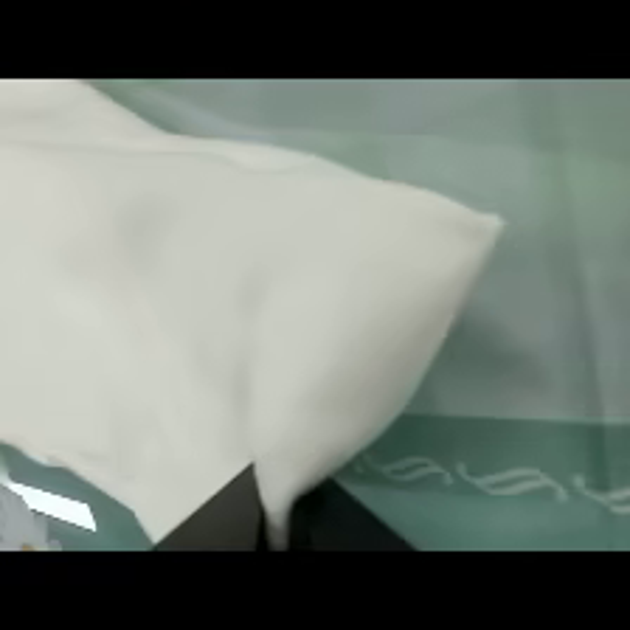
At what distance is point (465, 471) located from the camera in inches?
7.31

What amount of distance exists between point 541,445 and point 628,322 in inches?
1.60

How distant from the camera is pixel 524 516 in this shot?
0.582ft

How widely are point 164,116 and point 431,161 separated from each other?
3.98 inches

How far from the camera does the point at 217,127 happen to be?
0.685 ft

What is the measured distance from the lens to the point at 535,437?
16.8cm

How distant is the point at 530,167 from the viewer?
0.484 feet

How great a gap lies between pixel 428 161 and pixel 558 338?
0.179 ft

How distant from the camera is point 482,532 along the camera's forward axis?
0.618ft

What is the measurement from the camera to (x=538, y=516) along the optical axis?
175mm

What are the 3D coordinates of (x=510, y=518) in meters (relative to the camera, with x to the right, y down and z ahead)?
(0.066, 0.047, 0.181)

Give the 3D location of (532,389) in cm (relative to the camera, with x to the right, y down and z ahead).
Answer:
(6.6, 1.0, 16.5)

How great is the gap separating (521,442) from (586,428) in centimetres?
1.8

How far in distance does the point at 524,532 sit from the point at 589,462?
0.100 feet

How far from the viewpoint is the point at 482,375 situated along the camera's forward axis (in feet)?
0.567

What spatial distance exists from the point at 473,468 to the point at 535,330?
0.152 feet

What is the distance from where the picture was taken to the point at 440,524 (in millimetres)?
198

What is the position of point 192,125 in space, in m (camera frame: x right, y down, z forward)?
(-0.027, -0.075, 0.214)
